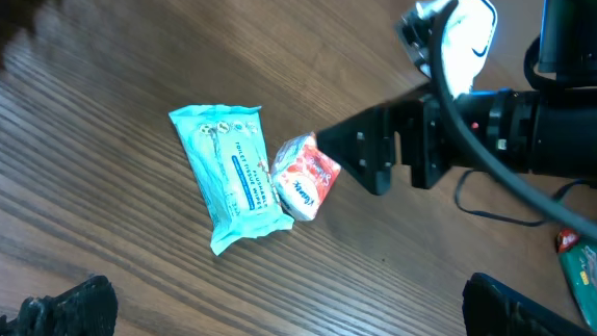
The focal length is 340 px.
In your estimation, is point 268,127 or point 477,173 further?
point 477,173

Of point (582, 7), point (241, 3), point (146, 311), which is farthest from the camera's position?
point (241, 3)

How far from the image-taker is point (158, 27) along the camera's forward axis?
31.0 cm

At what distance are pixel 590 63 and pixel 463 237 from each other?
342 millimetres

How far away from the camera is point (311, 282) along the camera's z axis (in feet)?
1.066

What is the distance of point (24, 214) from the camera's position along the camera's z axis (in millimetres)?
220

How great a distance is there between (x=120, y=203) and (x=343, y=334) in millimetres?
239

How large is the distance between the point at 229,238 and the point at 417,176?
151 millimetres

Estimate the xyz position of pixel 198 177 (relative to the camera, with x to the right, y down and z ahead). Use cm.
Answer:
(-8.5, 0.8, 28.2)

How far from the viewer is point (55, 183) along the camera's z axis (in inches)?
9.20

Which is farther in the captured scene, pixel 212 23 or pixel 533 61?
pixel 212 23

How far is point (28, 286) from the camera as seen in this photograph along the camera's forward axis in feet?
0.692

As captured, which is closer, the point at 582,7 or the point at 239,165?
the point at 582,7

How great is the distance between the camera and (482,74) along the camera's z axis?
64.6cm

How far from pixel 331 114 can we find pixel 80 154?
0.259 m

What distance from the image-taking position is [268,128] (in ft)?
1.137

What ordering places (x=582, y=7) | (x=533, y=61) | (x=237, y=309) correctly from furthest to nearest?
(x=237, y=309) → (x=533, y=61) → (x=582, y=7)

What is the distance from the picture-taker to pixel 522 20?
2.043 feet

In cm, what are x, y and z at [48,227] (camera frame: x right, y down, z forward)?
(-17.2, 4.1, 22.5)

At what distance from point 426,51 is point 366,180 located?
0.332ft

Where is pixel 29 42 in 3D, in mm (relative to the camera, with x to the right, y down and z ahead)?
(-203, -95, 249)

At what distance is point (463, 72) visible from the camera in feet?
1.684
